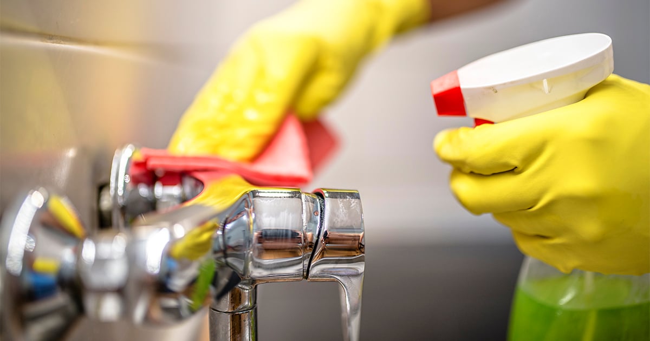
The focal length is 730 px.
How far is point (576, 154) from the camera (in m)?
0.41
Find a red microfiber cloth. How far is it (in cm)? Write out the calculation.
Position in the image: (263, 171)
Edges: (130, 172), (337, 145)
Apparent size = √((337 - 130)² + (172 - 145)²) = 209 px
True size ≈ 16.1 cm
Depth = focal length × true size / apparent size = 730 × 16.1 / 209 = 56.2 cm
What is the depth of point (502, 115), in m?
0.43
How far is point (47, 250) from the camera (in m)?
0.34
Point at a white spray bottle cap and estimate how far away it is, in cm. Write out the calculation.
Position in the image: (526, 78)
Edges: (436, 103), (611, 55)
Apparent size = √((611 - 436)² + (103 - 55)²) = 181 px
True size ≈ 10.6 cm
Depth = focal length × true size / apparent size = 730 × 10.6 / 181 = 42.8 cm
